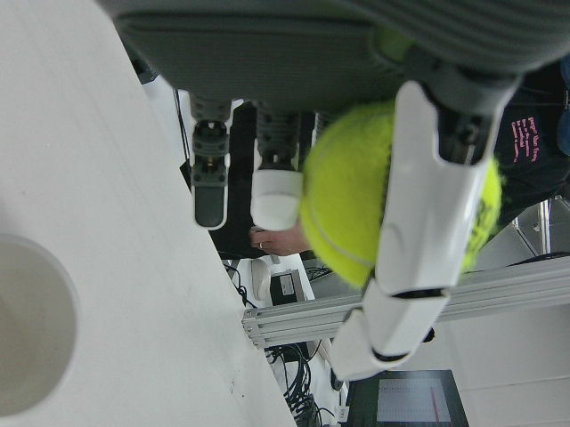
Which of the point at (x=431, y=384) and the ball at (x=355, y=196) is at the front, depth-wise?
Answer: The ball at (x=355, y=196) is closest.
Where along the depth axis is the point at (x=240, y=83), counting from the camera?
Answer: Close to 3.5 inches.
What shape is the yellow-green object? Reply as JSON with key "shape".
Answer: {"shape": "sphere"}
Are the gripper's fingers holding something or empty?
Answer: The gripper's fingers are holding a tennis ball.
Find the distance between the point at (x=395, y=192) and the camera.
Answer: 3.2 inches, roughly.
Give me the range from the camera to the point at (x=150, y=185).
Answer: Around 20.3 inches.
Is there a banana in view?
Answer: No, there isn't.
